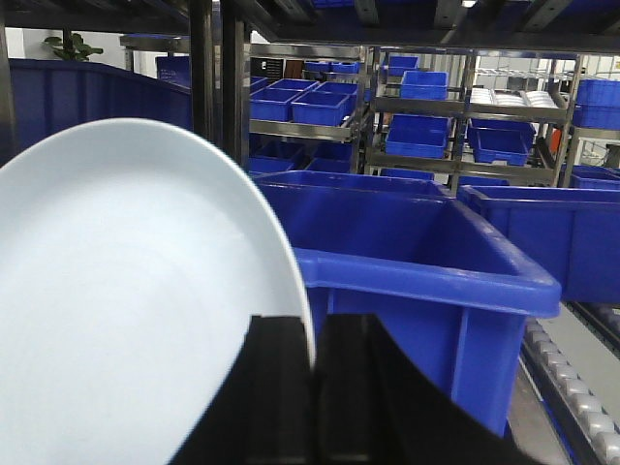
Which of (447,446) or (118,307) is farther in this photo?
(118,307)

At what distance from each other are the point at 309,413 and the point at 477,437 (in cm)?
2.7

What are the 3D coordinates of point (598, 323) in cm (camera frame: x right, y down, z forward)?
(46.9, 17.4, 78.5)

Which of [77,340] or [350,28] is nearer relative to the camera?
[77,340]

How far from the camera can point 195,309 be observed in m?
0.150

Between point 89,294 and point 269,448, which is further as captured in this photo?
point 89,294

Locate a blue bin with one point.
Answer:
(407, 263)

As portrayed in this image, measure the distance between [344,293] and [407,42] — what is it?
824mm

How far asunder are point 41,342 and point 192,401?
0.057 meters

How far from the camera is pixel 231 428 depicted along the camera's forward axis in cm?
7.7

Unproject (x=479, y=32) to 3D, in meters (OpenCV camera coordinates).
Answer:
(0.330, -0.359, 0.941)

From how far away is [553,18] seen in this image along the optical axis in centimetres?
90.3

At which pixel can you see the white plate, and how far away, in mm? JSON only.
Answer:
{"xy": [126, 310], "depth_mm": 155}

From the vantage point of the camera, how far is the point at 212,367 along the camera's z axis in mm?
151

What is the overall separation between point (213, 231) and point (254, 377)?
6.6 cm

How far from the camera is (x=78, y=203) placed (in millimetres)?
160

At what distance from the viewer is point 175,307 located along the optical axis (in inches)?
5.95

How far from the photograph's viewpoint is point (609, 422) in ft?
1.429

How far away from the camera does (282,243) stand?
146mm
